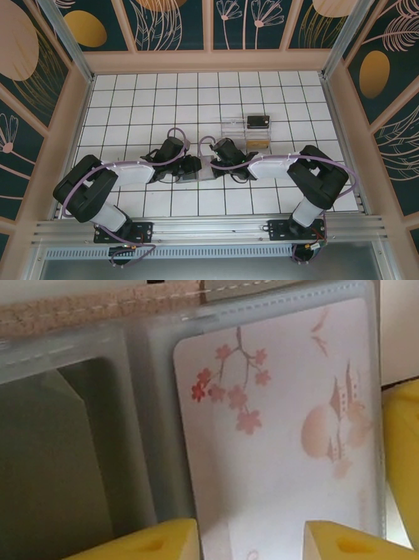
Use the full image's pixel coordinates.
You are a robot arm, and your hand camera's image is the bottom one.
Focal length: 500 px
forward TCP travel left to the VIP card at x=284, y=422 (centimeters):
2.1
